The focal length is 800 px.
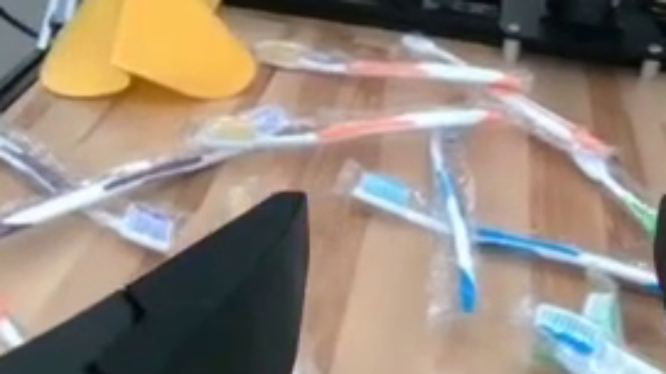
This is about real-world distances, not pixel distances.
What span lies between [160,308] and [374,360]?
0.971ft

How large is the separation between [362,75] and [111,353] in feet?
1.63

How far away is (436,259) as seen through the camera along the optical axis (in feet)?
1.35

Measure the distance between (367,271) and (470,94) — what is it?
0.592 feet

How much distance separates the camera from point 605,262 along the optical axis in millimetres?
405

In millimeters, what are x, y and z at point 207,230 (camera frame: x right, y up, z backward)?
(-63, -21, -422)

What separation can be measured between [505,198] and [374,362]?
0.14m

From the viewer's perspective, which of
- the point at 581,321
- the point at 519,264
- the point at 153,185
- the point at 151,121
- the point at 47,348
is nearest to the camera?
the point at 47,348

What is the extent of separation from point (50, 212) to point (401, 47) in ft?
0.93

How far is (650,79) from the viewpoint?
1.904 feet

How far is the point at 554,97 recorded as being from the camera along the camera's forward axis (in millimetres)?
547

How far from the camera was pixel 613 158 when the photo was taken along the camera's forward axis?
18.87 inches

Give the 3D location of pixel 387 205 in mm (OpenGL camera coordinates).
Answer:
(30, -9, -437)

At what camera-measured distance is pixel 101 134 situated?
48.3cm

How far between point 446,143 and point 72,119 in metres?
0.23

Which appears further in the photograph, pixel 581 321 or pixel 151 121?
pixel 151 121

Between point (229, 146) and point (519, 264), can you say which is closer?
point (519, 264)

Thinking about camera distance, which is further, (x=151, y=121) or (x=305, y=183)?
(x=151, y=121)

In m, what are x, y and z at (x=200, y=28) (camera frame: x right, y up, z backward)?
(-0.086, 0.105, -0.525)

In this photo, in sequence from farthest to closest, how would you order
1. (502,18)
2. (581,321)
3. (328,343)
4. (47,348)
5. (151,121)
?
(502,18) > (151,121) > (328,343) > (581,321) > (47,348)

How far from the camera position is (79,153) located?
467mm

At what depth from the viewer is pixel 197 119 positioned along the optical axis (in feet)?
1.65

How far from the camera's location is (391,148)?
0.48m
